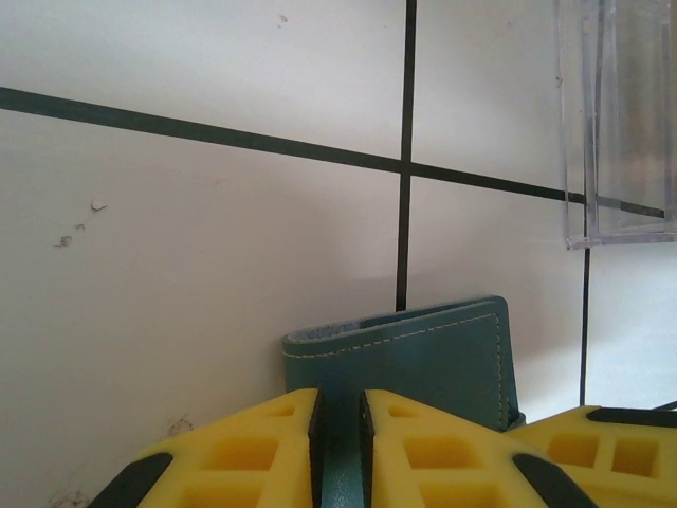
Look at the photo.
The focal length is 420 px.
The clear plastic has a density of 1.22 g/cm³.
Question: Please compare the spot at pixel x=637, y=84 and the spot at pixel x=172, y=228 and say which is nearer to the camera. Answer in a sentence.
Answer: The nearer to the camera, of the spot at pixel x=637, y=84 and the spot at pixel x=172, y=228, is the spot at pixel x=172, y=228.

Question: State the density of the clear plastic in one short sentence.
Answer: The clear plastic has a density of 1.22 g/cm³.

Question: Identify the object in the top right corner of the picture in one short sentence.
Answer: It is a clear plastic container.

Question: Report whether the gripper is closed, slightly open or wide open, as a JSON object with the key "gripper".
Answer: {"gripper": "slightly open"}

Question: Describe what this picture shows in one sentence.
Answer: Yellow gripper fingers with black tips reach over a stitched teal wallet-like item on a white surface with dark lines, with a clear plastic container nearby.

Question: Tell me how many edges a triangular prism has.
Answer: Nine edges

